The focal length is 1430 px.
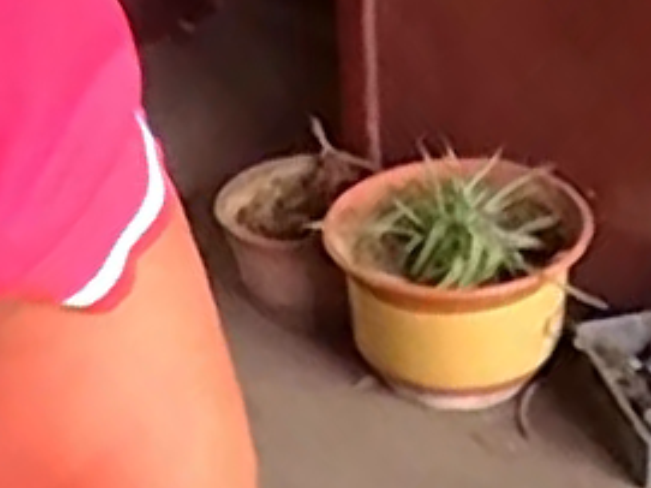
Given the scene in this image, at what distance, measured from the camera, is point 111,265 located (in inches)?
14.25

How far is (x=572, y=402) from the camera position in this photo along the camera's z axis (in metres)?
1.516

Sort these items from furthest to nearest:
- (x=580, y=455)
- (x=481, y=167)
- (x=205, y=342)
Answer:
(x=481, y=167), (x=580, y=455), (x=205, y=342)

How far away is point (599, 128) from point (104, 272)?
1.271 m

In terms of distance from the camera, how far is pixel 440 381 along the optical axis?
156.2 cm

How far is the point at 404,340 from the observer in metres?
1.581

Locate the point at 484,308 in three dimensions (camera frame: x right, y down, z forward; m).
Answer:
(0.161, 0.066, 1.465)

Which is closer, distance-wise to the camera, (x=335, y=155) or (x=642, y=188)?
(x=642, y=188)

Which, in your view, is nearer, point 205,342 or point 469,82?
point 205,342

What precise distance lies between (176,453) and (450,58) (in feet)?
4.484

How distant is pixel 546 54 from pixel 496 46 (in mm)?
62

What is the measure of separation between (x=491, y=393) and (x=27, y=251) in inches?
49.12

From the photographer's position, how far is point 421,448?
60.23 inches

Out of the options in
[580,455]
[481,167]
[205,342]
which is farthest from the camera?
[481,167]

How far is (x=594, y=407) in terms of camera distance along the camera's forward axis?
1.496 meters

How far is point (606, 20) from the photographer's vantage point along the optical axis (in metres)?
1.522

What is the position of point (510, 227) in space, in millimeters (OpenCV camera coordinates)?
(203, -18, 1586)

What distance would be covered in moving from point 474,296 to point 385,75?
1.198 feet

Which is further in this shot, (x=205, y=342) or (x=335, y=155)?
(x=335, y=155)

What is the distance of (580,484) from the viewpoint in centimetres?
146.8

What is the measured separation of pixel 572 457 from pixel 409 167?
371 mm

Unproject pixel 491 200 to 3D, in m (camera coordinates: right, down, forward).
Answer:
(0.185, -0.048, 1.614)

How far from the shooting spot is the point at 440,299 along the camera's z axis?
4.792 ft
